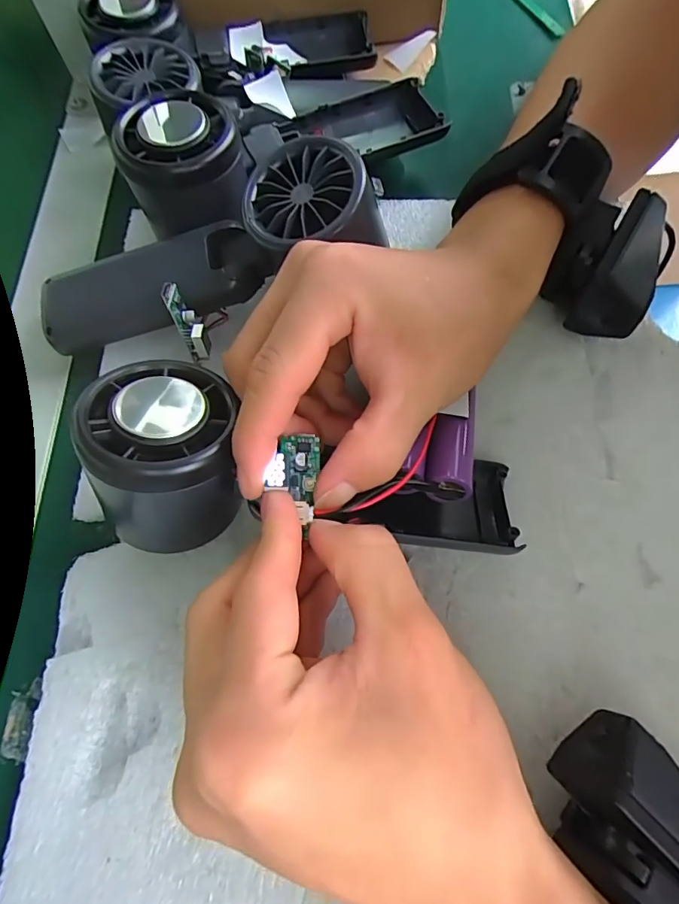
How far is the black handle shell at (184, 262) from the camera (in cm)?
22.5
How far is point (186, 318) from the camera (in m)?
0.199
